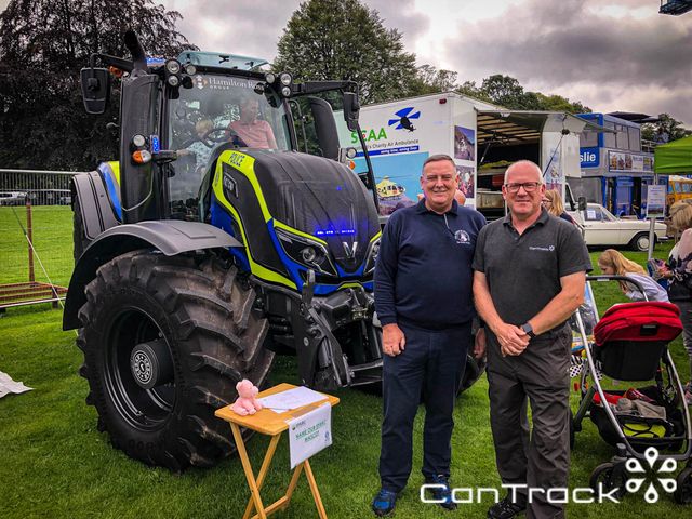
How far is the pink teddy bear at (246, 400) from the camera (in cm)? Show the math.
Endpoints: (245, 379), (245, 416)
Real size ≈ 17.8 cm
Apparent size = 416 − 379 = 37 px
Focal length ≈ 550 px
Distance from the camera = focal length × real size / apparent size = 550 × 17.8 / 37 = 264.6 cm
